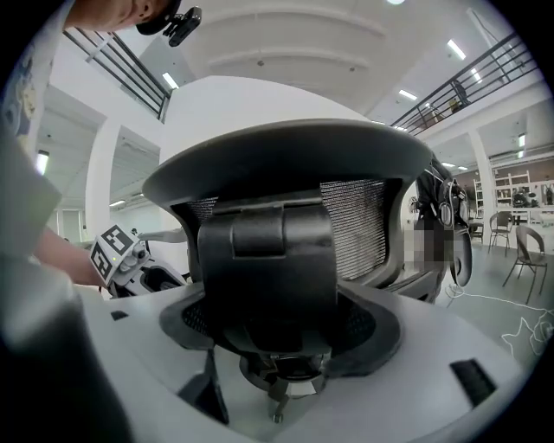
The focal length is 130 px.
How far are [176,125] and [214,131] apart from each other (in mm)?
792

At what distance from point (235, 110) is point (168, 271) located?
78.74 inches

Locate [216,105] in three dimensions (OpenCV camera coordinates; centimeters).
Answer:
(-87.3, -161.9, 142.1)

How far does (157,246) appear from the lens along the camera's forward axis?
0.872 meters

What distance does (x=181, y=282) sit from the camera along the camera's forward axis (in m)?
0.222

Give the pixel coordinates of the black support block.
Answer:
[268, 260]

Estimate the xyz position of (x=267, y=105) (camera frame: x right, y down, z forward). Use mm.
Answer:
(-144, -1496, 1424)

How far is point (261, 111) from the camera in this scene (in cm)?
142.2

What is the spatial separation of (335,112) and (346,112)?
0.199 metres

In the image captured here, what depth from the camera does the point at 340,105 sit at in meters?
1.483

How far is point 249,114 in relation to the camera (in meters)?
1.421

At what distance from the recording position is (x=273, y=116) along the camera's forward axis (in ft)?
4.677

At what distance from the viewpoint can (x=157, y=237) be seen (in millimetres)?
901

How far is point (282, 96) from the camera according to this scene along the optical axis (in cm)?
143.5
